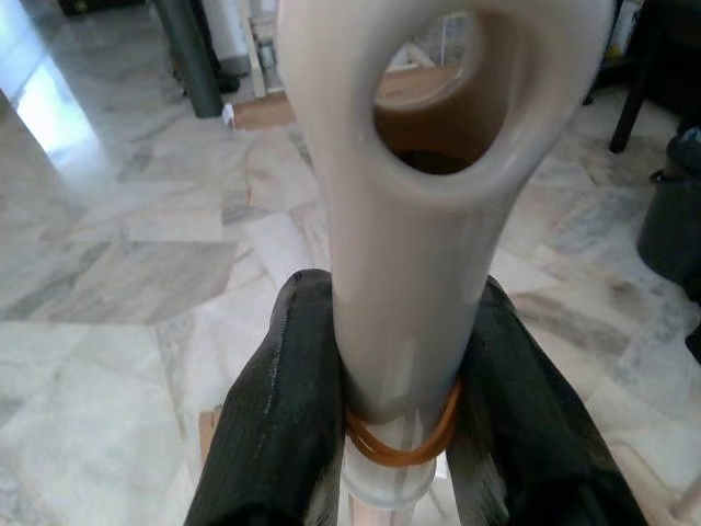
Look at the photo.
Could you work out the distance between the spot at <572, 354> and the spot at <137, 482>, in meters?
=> It comes to 0.894 meters.
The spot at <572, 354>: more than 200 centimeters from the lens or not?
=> no
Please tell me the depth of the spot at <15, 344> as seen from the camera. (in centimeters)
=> Close to 106.4 centimeters.
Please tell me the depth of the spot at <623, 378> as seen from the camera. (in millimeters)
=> Roughly 889 millimeters from the viewpoint.
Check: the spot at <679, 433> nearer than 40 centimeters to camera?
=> no
